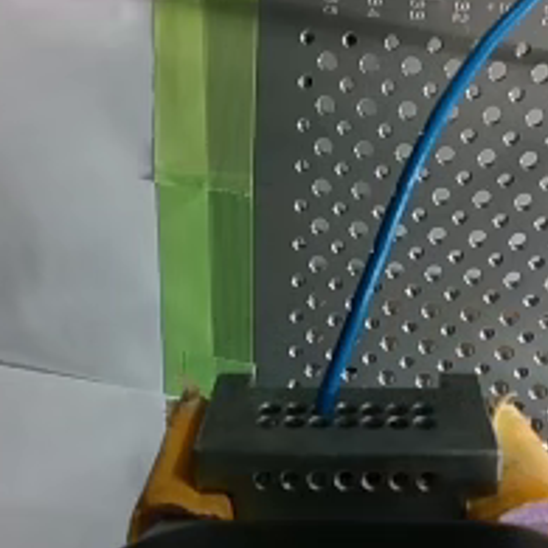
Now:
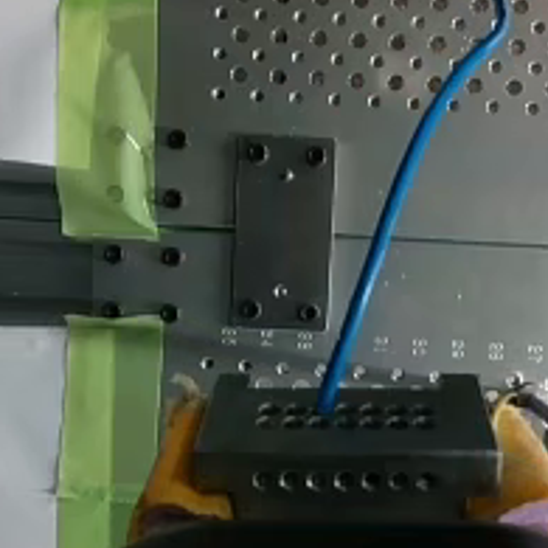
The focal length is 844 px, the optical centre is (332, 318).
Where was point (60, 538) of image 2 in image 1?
[159, 225]
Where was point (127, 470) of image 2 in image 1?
[224, 157]
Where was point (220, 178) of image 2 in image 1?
out of view
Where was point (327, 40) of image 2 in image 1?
out of view
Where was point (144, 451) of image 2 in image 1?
[241, 136]
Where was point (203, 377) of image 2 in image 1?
[303, 54]
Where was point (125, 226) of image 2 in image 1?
out of view
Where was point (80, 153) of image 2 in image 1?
out of view
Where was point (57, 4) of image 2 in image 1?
out of view
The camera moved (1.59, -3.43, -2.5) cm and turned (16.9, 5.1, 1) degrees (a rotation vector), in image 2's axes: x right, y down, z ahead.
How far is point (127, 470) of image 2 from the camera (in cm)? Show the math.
In image 1: (224, 157)
Lens distortion: small
Without the rotation = (224, 157) rotated by (-16.9, -5.1, -1) degrees = (147, 410)
Disparity in y = 410 - 470 = -60 px
Pixels from centre = 410 - 318 = 92 px
Depth = (focal length · move down - pixels from centre · move ahead) / disparity = (844 · (-3.43) - 92 · (-2.5)) / (-60) = (-2894.92 - (-230)) / (-60) = -2664.92 / (-60) = 44.4 cm
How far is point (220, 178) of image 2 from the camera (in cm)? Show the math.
In image 1: out of view, so can't triangulate
Depth by eye ≈ 43.6 cm
